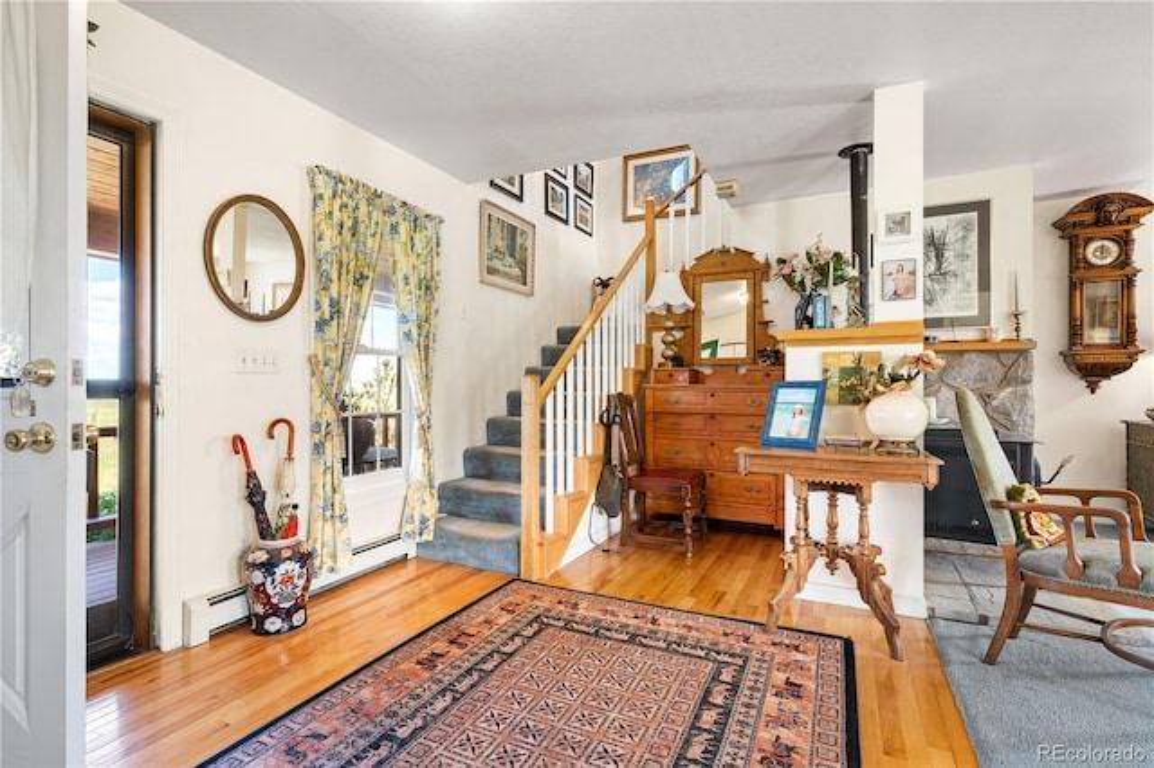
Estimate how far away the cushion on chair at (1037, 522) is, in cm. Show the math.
Edge pixels: (1021, 483), (1047, 547)
Actual size ≈ 27.9 cm
Size in pixels = √((1047 − 1021)² + (547 − 483)²) = 69 px
Focal length ≈ 530 px
Distance from the camera = focal length × actual size / size in pixels = 530 × 27.9 / 69 = 214.3 cm
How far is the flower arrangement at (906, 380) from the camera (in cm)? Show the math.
Edge pixels: (858, 397), (944, 362)
Actual size ≈ 42.1 cm
Size in pixels = √((944 − 858)² + (397 − 362)²) = 93 px
Distance from the camera = focal length × actual size / size in pixels = 530 × 42.1 / 93 = 239.9 cm
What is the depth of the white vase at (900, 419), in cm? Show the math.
Edge pixels: (863, 415), (928, 415)
Actual size ≈ 28.0 cm
Size in pixels = 928 − 863 = 65 px
Distance from the camera = focal length × actual size / size in pixels = 530 × 28.0 / 65 = 228.3 cm
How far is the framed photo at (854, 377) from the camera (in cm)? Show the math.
Edge pixels: (820, 361), (882, 361)
Actual size ≈ 31.5 cm
Size in pixels = 882 − 820 = 62 px
Distance from the camera = focal length × actual size / size in pixels = 530 × 31.5 / 62 = 269.3 cm
